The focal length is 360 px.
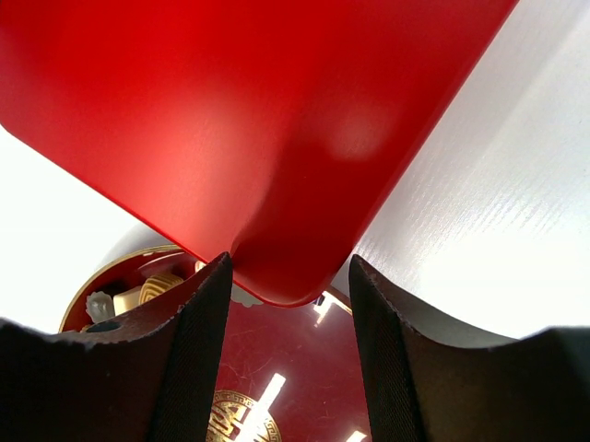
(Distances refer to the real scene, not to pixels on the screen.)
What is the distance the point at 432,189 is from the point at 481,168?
0.081 feet

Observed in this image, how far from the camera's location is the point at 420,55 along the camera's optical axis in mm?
118

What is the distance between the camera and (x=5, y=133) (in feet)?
0.907

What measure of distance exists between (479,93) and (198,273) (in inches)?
5.94

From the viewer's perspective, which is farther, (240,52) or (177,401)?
(240,52)

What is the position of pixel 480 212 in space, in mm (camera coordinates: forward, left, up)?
(181, -93, 4)

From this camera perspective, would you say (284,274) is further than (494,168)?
No

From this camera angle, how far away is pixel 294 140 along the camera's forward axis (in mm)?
134

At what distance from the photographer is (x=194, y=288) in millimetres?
103

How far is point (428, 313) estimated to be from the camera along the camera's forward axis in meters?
0.087

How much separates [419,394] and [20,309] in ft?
1.226

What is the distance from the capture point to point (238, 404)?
0.845 ft

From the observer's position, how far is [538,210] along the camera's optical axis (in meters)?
0.172

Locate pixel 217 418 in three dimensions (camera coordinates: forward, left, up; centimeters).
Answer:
(26.7, 5.9, -14.8)

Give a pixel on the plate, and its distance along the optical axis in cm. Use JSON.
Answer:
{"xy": [295, 368], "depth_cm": 23.5}

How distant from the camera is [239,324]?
0.792 ft
